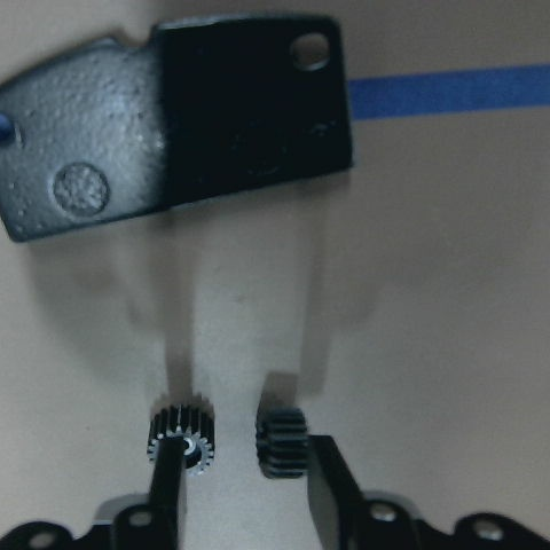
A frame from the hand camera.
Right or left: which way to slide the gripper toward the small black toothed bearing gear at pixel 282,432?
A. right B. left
A
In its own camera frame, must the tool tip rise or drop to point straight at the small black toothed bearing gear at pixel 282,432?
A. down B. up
B
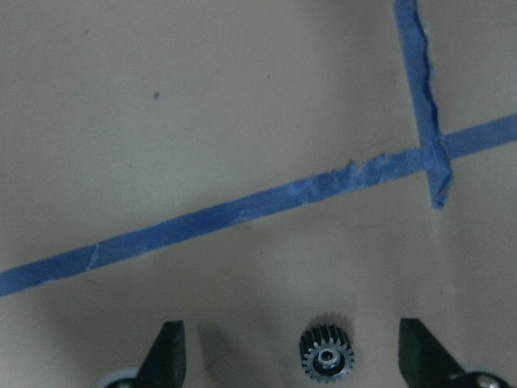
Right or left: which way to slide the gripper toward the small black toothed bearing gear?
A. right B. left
A
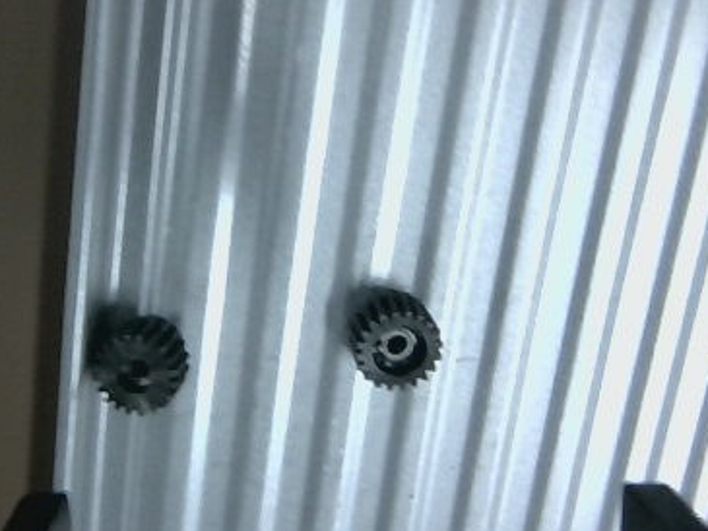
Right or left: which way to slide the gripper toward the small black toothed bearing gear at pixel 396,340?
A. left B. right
B
